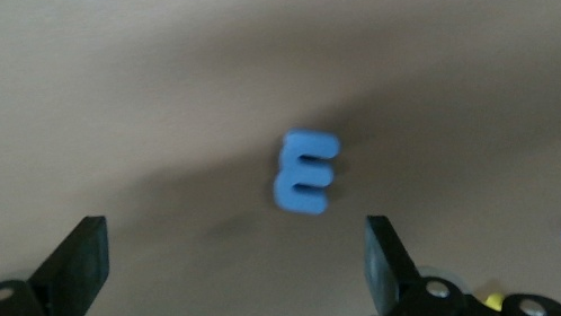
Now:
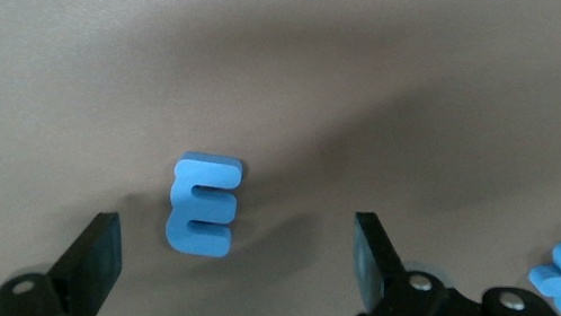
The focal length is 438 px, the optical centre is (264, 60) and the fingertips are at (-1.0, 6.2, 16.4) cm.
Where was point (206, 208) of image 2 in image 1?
[308, 174]
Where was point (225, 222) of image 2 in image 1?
[323, 186]
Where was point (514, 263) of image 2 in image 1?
[549, 223]
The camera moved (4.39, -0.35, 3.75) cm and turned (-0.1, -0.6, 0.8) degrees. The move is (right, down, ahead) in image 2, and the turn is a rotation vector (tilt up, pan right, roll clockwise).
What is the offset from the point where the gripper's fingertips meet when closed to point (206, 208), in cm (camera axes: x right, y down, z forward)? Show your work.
Match in image 1: (308, 174)
Lens distortion: small
With the camera's turn undone = (308, 174) rotated by (0.1, 0.6, -0.8) degrees = (314, 173)
Parallax in x = 314 − 206 = 108 px
Pixels from centre = 314 − 264 = 50 px
Depth = (focal length × move right − pixels from centre × move ahead) / parallax = (438 × 4.39 − 50 × 3.75) / 108 = (1922.82 − 187.5) / 108 = 1735.32 / 108 = 16.1 cm
Right of the camera = (x − centre x) × depth / focal length = (206 − 264) × 16.1 / 438 = -2.1 cm
Down from the camera = (y − centre y) × depth / focal length = (208 − 60) × 16.1 / 438 = 5.4 cm
From the fingertips = (right, down, depth) − fingertips = (-2.1, 5.4, 16.1) − (-1.0, 6.2, 16.4) = (-1.1, -0.8, -0.3) cm
Between the fingers? yes
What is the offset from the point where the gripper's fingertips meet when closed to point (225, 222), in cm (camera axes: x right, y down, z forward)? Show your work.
Match in image 1: (323, 186)
Lens distortion: small
With the camera's turn undone = (323, 186) rotated by (0.1, 0.6, -0.8) degrees = (329, 184)
Parallax in x = 329 − 225 = 104 px
Pixels from centre = 329 − 264 = 65 px
Depth = (focal length × move right − pixels from centre × move ahead) / parallax = (438 × 4.39 − 65 × 3.75) / 104 = (1922.82 − 243.75) / 104 = 1679.07 / 104 = 16.1 cm
Right of the camera = (x − centre x) × depth / focal length = (225 − 264) × 16.1 / 438 = -1.4 cm
Down from the camera = (y − centre y) × depth / focal length = (222 − 60) × 16.1 / 438 = 6.0 cm
From the fingertips = (right, down, depth) − fingertips = (-1.4, 6.0, 16.1) − (-1.0, 6.2, 16.4) = (-0.4, -0.2, -0.3) cm
Between the fingers? yes
